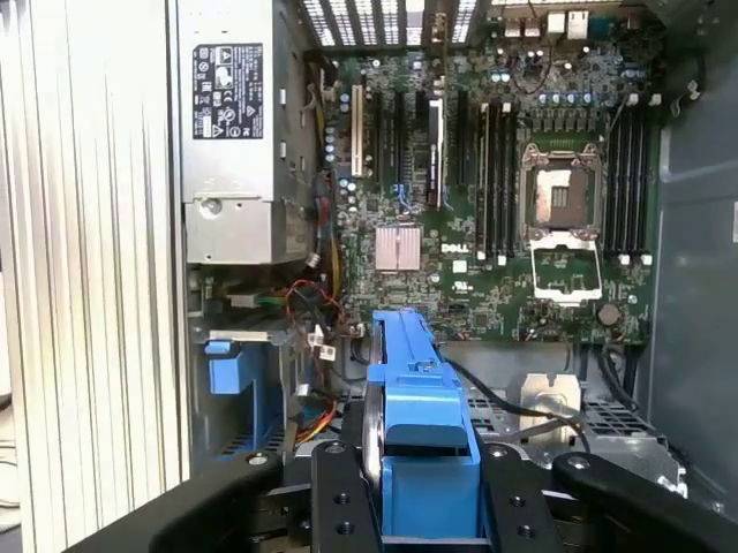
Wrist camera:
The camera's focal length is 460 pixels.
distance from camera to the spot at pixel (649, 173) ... 17.3 inches
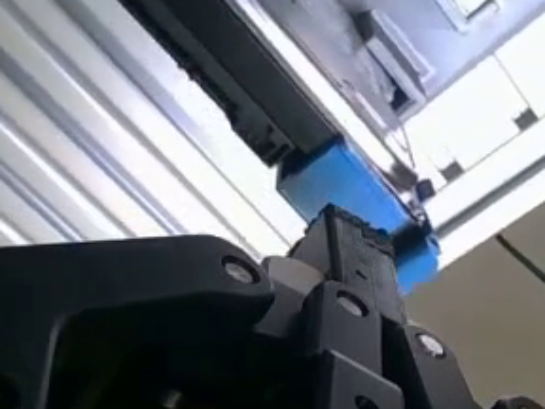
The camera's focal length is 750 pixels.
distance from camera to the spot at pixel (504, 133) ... 13.1 inches
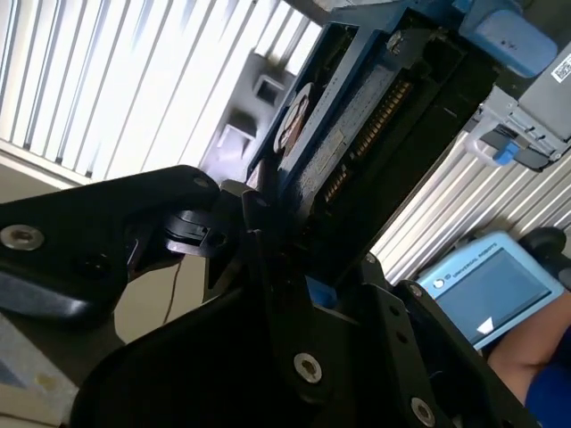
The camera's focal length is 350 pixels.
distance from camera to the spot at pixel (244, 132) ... 16.4 inches
